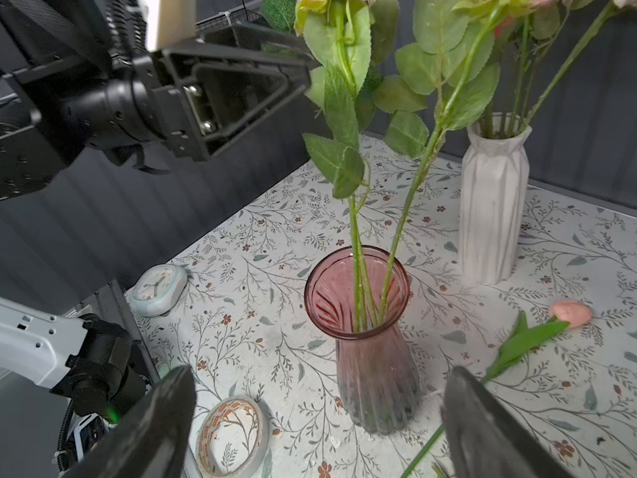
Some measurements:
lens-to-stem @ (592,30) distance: 0.301 m.
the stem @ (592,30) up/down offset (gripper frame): 0.080 m up.
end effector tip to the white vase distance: 0.389 m.
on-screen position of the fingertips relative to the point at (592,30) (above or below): Below.
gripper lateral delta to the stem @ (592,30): 0.255 m right.
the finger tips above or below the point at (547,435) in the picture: Above.
